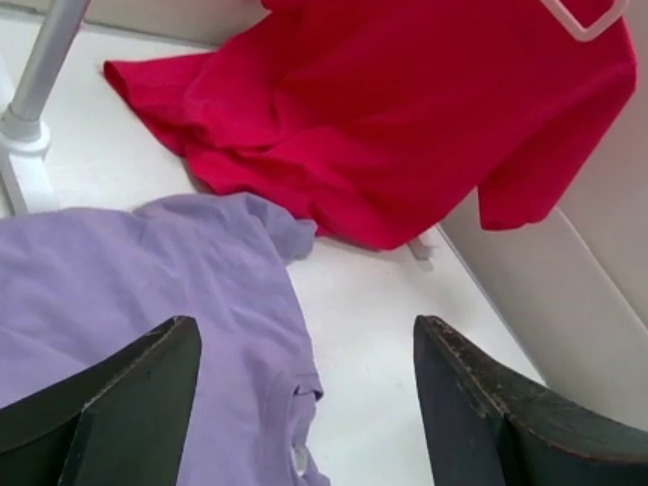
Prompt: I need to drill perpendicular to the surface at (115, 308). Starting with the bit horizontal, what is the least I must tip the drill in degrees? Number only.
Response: 64

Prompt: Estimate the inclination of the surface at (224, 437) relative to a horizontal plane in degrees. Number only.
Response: 8

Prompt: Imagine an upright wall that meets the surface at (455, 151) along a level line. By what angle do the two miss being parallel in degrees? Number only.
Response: 9

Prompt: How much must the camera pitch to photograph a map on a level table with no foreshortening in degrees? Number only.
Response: 54

